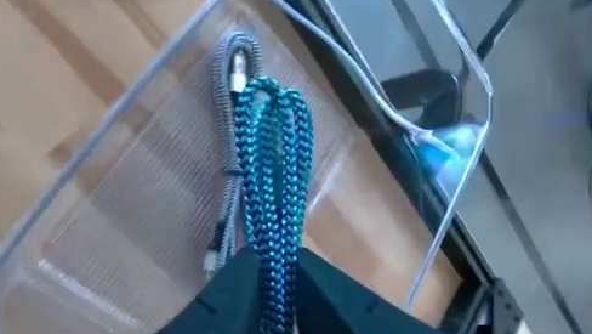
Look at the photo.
**Forward gap along the approach axis between gripper tips and the metal plug at (234, 78)? I need it in cm.**
16.1 cm

**Across and up/down, how far is the metal plug at (234, 78) from where the TCP is pointing? I need it in cm.**
left: 1.6 cm, up: 3.9 cm

